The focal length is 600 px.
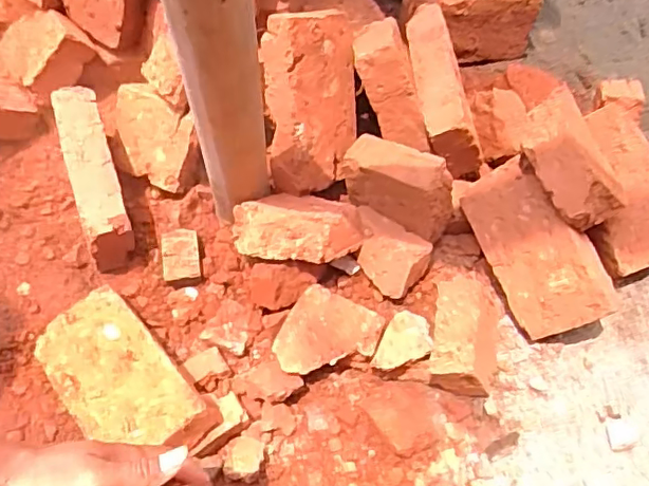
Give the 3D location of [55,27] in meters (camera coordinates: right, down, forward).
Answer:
(-0.344, -0.275, 0.762)

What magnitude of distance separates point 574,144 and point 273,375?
390 mm

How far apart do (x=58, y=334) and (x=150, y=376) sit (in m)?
0.120

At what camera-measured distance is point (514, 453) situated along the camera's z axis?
2.076 feet

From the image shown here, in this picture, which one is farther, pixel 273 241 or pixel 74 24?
pixel 74 24

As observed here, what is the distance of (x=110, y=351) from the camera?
0.602 m

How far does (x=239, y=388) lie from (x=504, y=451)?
28.8 centimetres

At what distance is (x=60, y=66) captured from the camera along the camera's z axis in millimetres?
770

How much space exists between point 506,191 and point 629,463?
1.049 feet

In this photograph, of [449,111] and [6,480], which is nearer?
[6,480]

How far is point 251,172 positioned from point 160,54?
0.173 m

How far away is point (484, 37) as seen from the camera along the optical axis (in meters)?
0.867

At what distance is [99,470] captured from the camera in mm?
388

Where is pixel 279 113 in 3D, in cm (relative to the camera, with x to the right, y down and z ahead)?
(-5.0, -14.4, 66.3)

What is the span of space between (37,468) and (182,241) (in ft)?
1.135

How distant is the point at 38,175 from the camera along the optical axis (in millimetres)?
772

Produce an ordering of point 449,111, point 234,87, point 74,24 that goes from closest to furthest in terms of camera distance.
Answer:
point 234,87
point 449,111
point 74,24

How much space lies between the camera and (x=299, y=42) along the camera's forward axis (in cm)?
62.7

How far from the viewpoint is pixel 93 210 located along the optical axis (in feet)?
2.071

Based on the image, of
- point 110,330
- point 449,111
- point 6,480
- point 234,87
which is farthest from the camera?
point 449,111

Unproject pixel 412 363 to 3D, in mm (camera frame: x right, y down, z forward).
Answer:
(95, 130, 642)

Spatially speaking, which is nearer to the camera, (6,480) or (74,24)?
(6,480)

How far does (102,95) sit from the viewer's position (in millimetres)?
831
